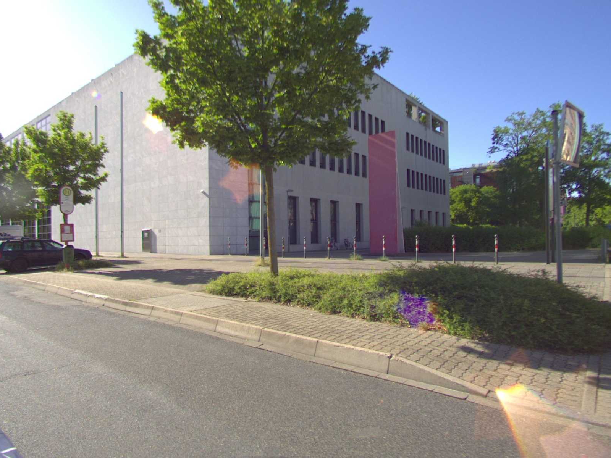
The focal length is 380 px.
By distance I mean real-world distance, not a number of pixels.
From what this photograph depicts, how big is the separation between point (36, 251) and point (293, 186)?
59.7 feet

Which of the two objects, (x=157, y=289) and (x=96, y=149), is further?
(x=96, y=149)

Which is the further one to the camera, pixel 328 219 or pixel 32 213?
pixel 328 219

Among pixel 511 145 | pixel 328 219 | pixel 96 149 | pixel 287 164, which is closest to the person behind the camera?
pixel 287 164

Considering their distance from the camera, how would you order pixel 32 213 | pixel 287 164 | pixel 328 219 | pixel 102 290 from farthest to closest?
pixel 328 219, pixel 32 213, pixel 102 290, pixel 287 164

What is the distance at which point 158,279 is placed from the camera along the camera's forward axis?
12.0m

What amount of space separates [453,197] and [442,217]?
1946 cm

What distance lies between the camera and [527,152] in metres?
46.4

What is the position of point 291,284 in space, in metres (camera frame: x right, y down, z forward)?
(-0.29, 1.12, 7.90)

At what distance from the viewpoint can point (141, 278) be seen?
12.7 m

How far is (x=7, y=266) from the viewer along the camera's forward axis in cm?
1604

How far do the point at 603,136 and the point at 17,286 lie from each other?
62.9 meters

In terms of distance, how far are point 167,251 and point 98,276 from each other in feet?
42.6

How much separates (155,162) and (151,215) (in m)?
3.87

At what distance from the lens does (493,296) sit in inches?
217

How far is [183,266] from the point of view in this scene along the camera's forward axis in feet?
55.7

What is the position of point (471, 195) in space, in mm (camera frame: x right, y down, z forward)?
(31305, -6224, 74625)

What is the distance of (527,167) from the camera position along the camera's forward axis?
151 ft

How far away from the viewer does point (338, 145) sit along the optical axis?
8221 millimetres

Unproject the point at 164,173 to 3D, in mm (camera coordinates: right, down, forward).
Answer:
(-10021, -3875, 26532)

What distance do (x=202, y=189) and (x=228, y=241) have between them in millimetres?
3672

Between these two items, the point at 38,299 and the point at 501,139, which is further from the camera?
the point at 501,139

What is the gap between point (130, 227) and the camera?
2956cm
